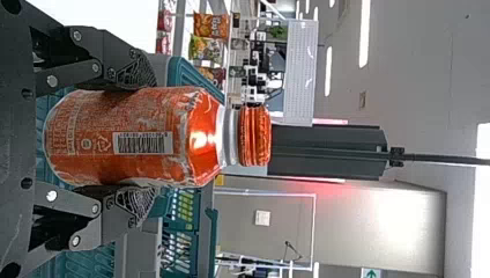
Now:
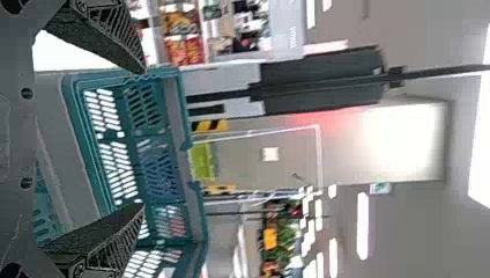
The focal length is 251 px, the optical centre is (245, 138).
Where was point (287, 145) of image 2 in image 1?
[280, 211]
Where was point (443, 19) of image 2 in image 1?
[434, 117]
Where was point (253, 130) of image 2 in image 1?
[250, 189]
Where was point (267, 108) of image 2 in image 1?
[272, 166]
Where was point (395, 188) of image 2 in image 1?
[388, 276]
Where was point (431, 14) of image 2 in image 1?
[423, 111]
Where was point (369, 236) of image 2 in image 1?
out of view
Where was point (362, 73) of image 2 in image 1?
[366, 148]
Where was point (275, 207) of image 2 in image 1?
out of view
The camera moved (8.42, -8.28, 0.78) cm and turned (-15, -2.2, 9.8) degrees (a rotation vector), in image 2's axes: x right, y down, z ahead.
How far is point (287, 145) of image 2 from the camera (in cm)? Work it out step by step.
Same point in image 1: (280, 211)
Lens distortion: small
With the camera's turn undone = (280, 211) rotated by (15, 2.2, -9.8) degrees = (294, 136)
Disparity in y = 136 - 145 = -9 px, too small to triangulate
Estimated depth ~ 228.9 cm
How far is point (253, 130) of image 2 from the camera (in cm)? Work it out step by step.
Same point in image 1: (250, 189)
Lens distortion: small
With the camera's turn undone = (250, 189) rotated by (15, 2.2, -9.8) degrees = (262, 121)
Disparity in x = 262 - 253 = 9 px, too small to triangulate
Estimated depth ~ 227.0 cm
